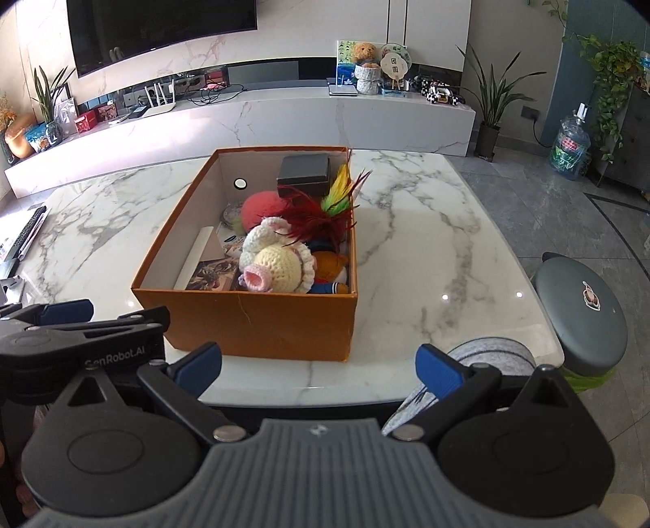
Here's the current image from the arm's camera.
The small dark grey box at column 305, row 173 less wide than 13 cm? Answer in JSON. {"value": true}
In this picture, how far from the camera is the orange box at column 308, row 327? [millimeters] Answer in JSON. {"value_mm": 277}
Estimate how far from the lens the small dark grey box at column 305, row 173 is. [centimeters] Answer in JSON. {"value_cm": 40.7}
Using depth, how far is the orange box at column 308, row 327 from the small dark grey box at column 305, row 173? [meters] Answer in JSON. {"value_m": 0.229}
